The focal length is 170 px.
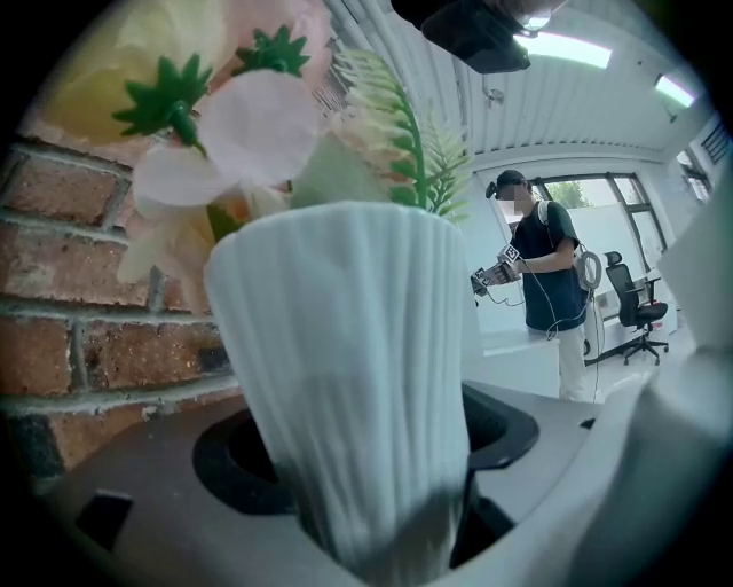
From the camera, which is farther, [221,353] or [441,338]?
[221,353]

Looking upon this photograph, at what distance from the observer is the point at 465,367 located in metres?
0.662

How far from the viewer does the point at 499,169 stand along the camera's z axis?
65.77 inches

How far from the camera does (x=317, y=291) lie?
0.175ft

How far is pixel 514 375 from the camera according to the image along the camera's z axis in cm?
56.5

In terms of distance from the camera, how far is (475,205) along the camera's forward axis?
1779mm

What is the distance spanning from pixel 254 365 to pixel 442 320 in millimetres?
76

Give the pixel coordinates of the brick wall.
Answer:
(92, 344)

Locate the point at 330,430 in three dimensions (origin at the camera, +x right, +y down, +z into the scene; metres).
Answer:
(-0.014, 0.050, 0.055)

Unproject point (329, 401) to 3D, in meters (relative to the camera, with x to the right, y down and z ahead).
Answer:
(-0.014, 0.037, 0.055)

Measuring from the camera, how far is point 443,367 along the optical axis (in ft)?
0.221

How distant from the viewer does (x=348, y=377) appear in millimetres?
55

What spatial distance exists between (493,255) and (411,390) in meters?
2.170

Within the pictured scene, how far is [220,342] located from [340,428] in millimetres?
137

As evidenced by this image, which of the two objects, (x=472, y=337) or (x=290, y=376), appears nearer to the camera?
(x=290, y=376)

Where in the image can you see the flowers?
[247,126]

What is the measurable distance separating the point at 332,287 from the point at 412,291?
2.8cm

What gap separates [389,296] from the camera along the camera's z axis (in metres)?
0.059

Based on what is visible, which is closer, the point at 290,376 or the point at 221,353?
the point at 290,376
